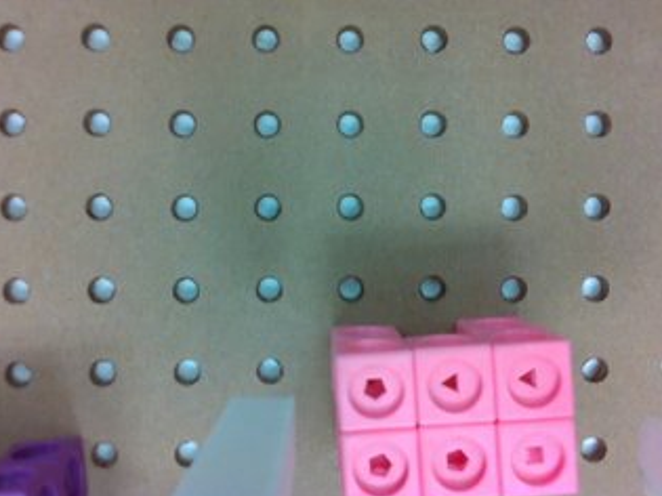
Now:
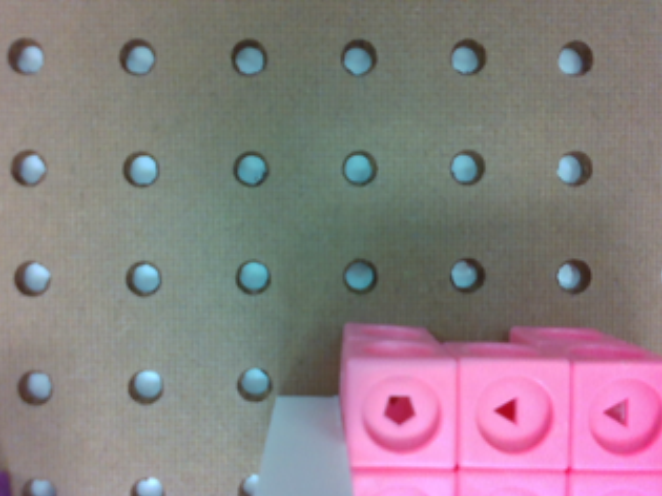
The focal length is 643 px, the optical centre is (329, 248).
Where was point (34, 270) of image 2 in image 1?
[102, 283]
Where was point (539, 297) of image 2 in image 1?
[487, 305]
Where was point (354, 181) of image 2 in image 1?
[346, 217]
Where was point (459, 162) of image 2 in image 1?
[426, 203]
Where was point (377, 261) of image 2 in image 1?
[363, 277]
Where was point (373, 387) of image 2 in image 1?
[354, 374]
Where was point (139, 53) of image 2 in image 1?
[184, 120]
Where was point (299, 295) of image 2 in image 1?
[304, 303]
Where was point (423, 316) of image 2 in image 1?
[398, 320]
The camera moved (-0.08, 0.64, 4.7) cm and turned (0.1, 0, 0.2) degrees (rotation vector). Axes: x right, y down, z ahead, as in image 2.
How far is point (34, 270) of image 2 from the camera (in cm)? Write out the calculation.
Same point in image 1: (102, 283)
Lens distortion: small
Corrected for the turn = (102, 283) rotated by (-0.1, 0, -0.2) degrees = (102, 285)
Parallax in x = 102 - 34 = 68 px
Pixels from centre = 102 - 329 = -227 px
Depth = (focal length · move right - pixels from centre · move ahead) / parallax = (643 · (-0.08) - (-227) · 4.7) / 68 = (-51.44 - (-1066.9)) / 68 = 1015.46 / 68 = 14.9 cm
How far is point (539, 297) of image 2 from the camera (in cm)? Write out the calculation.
Same point in image 1: (487, 305)
Lens distortion: small
Corrected for the turn = (487, 305) rotated by (-0.1, 0, -0.2) degrees = (487, 306)
Parallax in x = 487 - 539 = -52 px
Pixels from centre = 487 - 329 = 158 px
Depth = (focal length · move right - pixels from centre · move ahead) / parallax = (643 · (-0.08) - 158 · 4.7) / (-52) = (-51.44 - 742.6) / (-52) = -794.04 / (-52) = 15.3 cm
